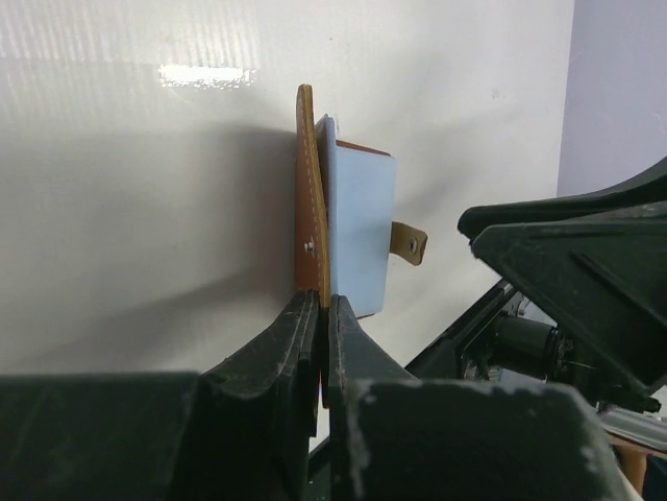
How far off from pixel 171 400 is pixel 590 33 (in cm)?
73.1

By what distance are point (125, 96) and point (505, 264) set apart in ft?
0.50

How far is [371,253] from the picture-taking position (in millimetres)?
232

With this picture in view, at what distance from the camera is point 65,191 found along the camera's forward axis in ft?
0.42

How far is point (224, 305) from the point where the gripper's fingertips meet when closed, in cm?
5.9

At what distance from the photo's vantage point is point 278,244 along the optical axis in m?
0.20

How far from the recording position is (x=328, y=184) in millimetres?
144

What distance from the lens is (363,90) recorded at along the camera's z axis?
0.774 ft

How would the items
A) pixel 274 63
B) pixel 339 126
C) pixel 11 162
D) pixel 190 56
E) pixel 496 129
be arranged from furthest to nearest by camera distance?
pixel 496 129
pixel 339 126
pixel 274 63
pixel 190 56
pixel 11 162

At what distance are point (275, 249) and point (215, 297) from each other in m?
0.04

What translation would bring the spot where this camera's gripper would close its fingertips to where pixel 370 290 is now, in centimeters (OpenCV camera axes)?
(2.3, 0.5, 8.9)

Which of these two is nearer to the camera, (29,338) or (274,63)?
(29,338)

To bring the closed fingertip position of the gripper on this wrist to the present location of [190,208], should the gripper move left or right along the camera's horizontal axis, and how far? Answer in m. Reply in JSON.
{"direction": "left", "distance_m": 0.055}

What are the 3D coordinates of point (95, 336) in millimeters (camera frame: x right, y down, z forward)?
(-86, 29, 143)

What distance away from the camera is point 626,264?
0.15 meters

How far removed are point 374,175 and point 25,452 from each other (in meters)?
0.20

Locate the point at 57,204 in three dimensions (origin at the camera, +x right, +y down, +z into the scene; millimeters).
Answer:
(-89, -16, 128)

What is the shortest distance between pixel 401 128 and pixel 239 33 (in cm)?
13.4

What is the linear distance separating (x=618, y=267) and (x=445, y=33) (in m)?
0.22

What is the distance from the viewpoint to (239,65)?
17.1cm

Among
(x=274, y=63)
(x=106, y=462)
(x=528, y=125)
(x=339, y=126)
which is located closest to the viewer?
(x=106, y=462)

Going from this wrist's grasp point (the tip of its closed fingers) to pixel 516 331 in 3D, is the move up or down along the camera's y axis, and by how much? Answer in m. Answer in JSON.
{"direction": "down", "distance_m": 0.068}

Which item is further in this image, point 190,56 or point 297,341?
point 190,56

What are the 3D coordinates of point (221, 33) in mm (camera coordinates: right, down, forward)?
(-47, -89, 163)

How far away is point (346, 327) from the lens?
108 millimetres

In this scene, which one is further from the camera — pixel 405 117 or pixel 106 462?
pixel 405 117

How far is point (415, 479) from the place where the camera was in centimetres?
2.9
